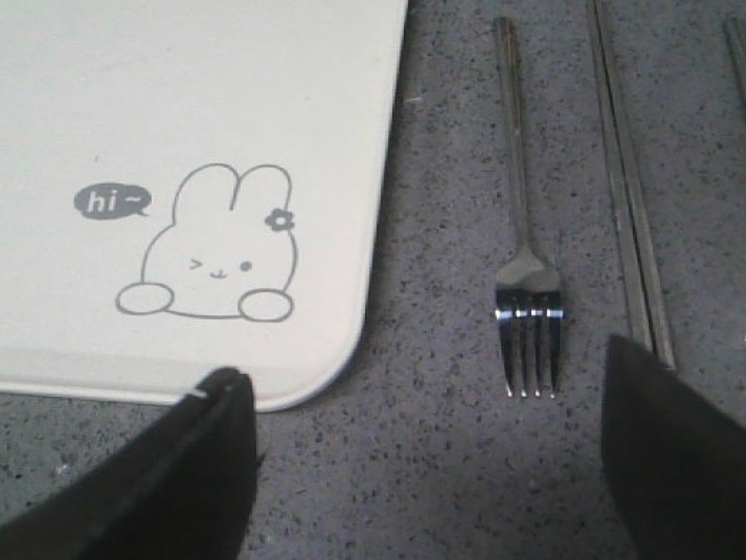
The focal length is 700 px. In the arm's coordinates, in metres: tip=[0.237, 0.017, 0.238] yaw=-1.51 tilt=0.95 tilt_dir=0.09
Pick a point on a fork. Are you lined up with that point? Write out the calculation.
Fork: pixel (527, 282)
Spot straight below the gripper: (456, 548)
Gap right in the image ≈ 0.030 m
Gap up in the image ≈ 0.088 m
Image right, in the arm's axes = (cos(yaw), sin(yaw)) = (cos(-1.51), sin(-1.51)) = (0.061, -0.998)
Image up, in the arm's axes = (-sin(yaw), cos(yaw)) = (0.998, 0.061)
Move = gap right * image right + gap up * image up = 0.030 * (0.061, -0.998) + 0.088 * (0.998, 0.061) = (0.090, -0.025) m
New position = tip + move = (0.237, 0.017) + (0.090, -0.025) = (0.327, -0.008) m
Distance to move = sqrt(0.090^2 + (-0.025)^2) = 0.093 m
Lined up (within 0.02 m)? 0.093 >= 0.02, so no
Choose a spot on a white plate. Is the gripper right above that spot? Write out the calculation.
White plate: pixel (183, 63)
Spot straight below the gripper: (456, 548)
Gap right in the image ≈ -0.119 m
Gap up in the image ≈ 0.210 m
Image right, in the arm's axes = (cos(yaw), sin(yaw)) = (cos(-1.51), sin(-1.51)) = (0.061, -0.998)
Image up, in the arm's axes = (-sin(yaw), cos(yaw)) = (0.998, 0.061)
Move = gap right * image right + gap up * image up = -0.119 * (0.061, -0.998) + 0.210 * (0.998, 0.061) = (0.202, 0.132) m
New position = tip + move = (0.237, 0.017) + (0.202, 0.132) = (0.439, 0.149) m
Distance to move = sqrt(0.202^2 + 0.132^2) = 0.241 m
Lined up (within 0.02 m)? 0.241 >= 0.02, so no
